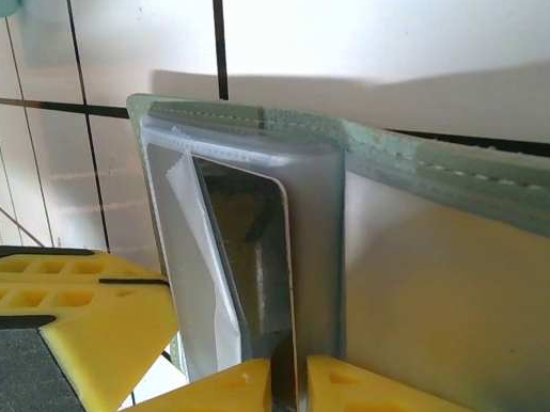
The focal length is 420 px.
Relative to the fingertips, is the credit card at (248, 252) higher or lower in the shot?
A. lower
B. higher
B
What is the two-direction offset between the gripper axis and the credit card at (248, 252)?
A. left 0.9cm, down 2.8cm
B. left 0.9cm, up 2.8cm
B
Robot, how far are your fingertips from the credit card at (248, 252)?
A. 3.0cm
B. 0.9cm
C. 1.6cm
A
